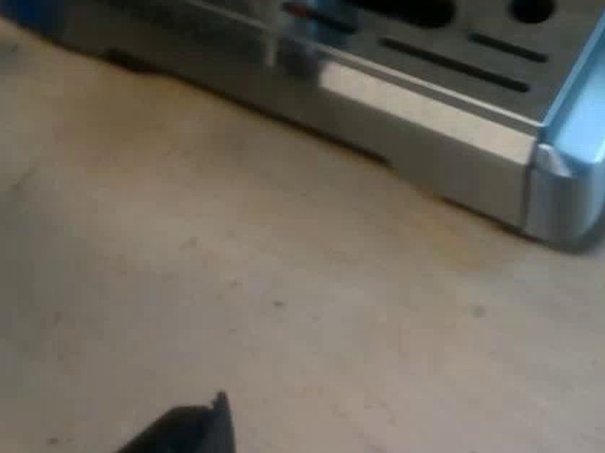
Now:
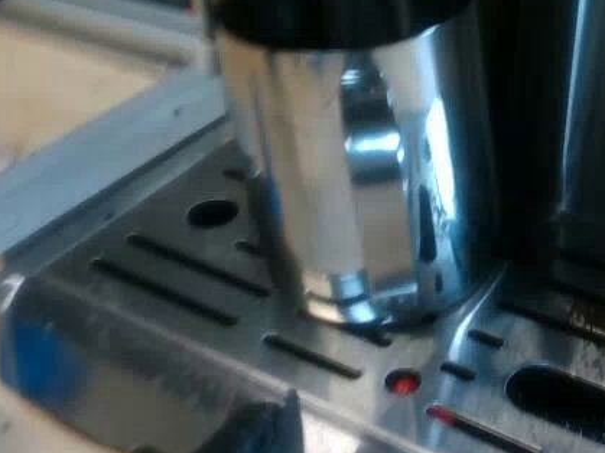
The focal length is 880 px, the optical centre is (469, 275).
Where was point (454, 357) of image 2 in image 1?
out of view
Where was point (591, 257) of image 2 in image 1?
out of view
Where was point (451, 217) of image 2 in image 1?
out of view
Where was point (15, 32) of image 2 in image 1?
out of view
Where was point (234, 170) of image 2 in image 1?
out of view
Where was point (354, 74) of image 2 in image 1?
out of view
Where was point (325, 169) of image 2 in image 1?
out of view
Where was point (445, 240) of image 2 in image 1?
out of view
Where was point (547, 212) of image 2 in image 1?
out of view
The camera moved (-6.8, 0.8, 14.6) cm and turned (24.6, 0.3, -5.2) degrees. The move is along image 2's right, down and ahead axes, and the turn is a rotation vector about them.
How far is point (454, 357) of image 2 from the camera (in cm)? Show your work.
Match in image 1: out of view, so can't triangulate
Depth: about 26.1 cm
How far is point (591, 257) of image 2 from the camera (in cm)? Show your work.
Match in image 1: out of view, so can't triangulate
Depth: about 29.5 cm
